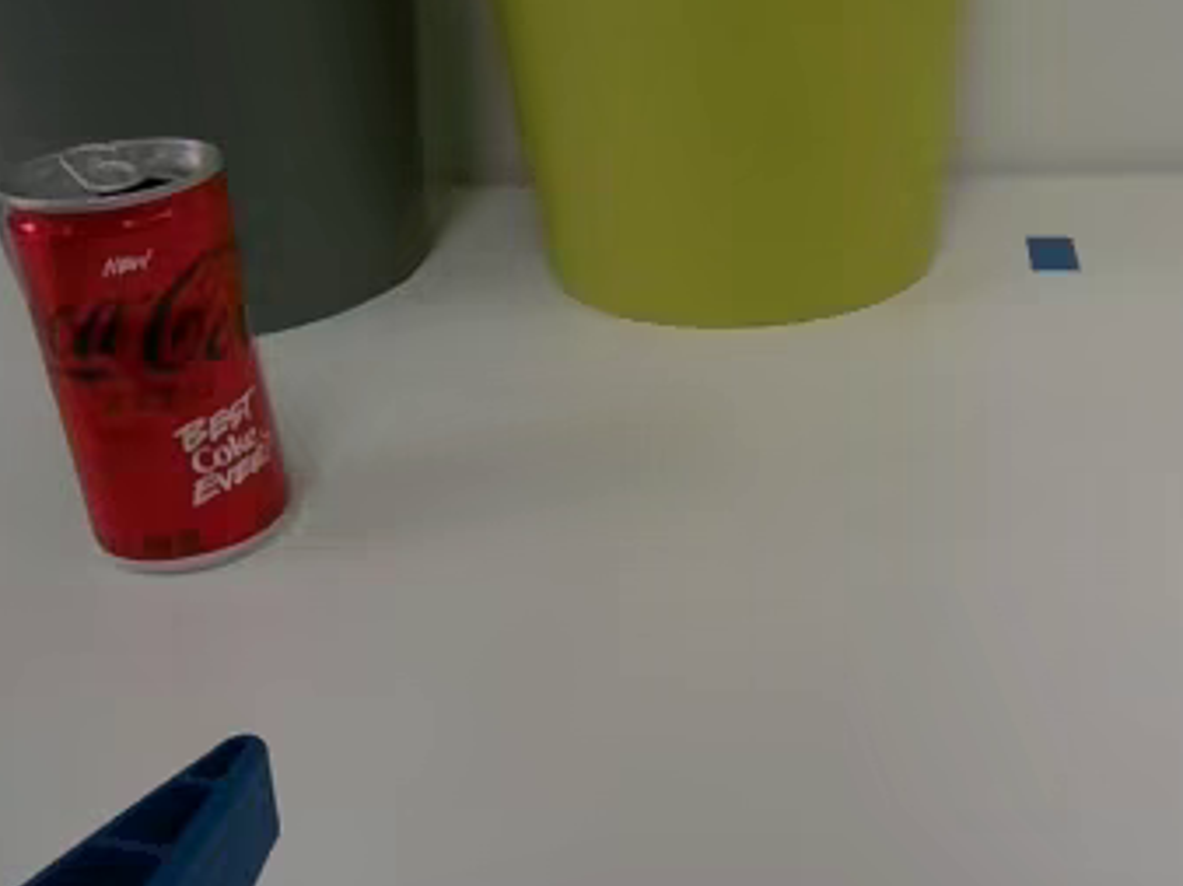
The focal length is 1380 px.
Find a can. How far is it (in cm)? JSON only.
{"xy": [145, 351], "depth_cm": 33.4}
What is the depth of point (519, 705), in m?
0.311
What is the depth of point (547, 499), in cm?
39.3
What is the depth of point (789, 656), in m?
0.324
